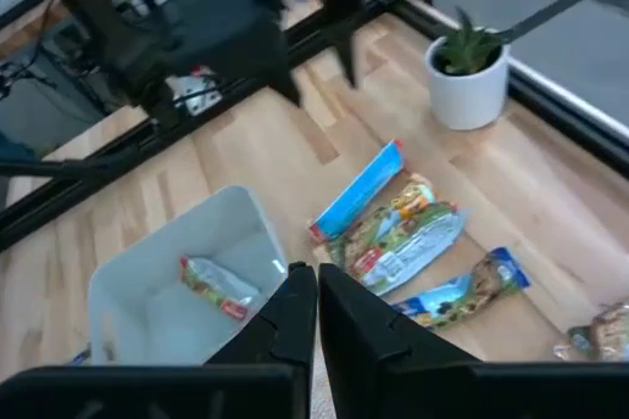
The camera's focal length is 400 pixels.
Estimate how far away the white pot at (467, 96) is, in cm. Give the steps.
Actual size ≈ 7.5 cm
Opposite edges: (429, 81), (506, 89)
Size in pixels = √((506 - 429)² + (89 - 81)²) = 77 px
Depth = focal length × actual size / size in pixels = 400 × 7.5 / 77 = 39.0 cm
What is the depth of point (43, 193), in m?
0.653
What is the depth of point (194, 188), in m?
0.545
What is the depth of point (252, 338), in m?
0.066
